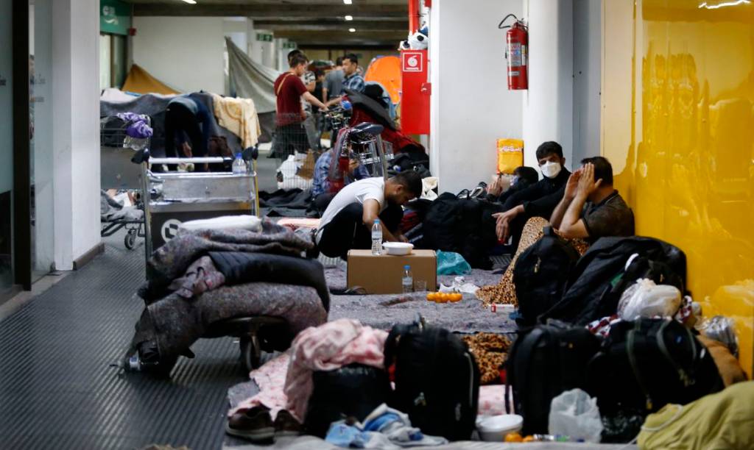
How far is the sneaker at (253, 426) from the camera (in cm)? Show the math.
Opposite edges: (225, 428), (275, 428)
True span parallel to the image plane ≈ 20.1 cm
Span in pixels = 275 − 225 = 50 px
Focal length ≈ 1170 px
Distance = focal length × true span / span in pixels = 1170 × 20.1 / 50 = 470.3 cm
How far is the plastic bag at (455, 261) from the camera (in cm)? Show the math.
Opposite edges: (436, 267), (471, 267)
True span parallel to the image plane ≈ 25.7 cm
Span in pixels = 471 − 436 = 35 px
Distance = focal length × true span / span in pixels = 1170 × 25.7 / 35 = 859.1 cm
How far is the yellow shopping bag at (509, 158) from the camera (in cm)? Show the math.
Opposite edges: (509, 138), (509, 173)
True span parallel to the image plane ≈ 35.2 cm
Span in pixels = 173 − 138 = 35 px
Distance = focal length × true span / span in pixels = 1170 × 35.2 / 35 = 1176.7 cm
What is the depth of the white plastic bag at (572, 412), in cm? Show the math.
Opposite edges: (548, 424), (602, 424)
True span parallel to the image plane ≈ 21.4 cm
Span in pixels = 602 − 548 = 54 px
Distance = focal length × true span / span in pixels = 1170 × 21.4 / 54 = 463.7 cm
